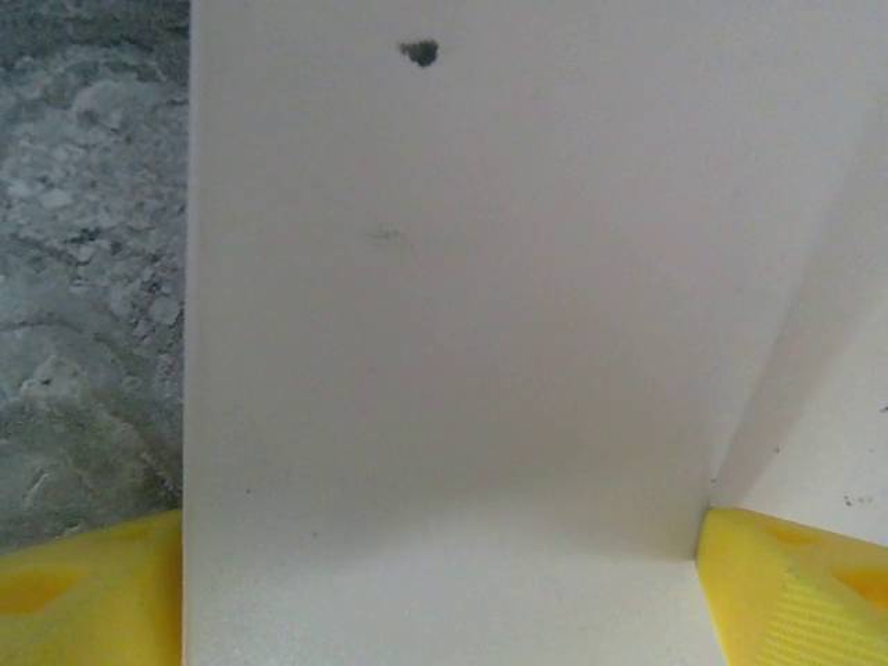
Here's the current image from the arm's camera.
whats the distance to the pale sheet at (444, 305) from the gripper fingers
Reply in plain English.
Straight-line range from the fingertips to the pale sheet at (444, 305): 4.1 cm.

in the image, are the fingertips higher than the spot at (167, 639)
Yes.

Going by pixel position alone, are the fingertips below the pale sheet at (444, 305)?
Yes.

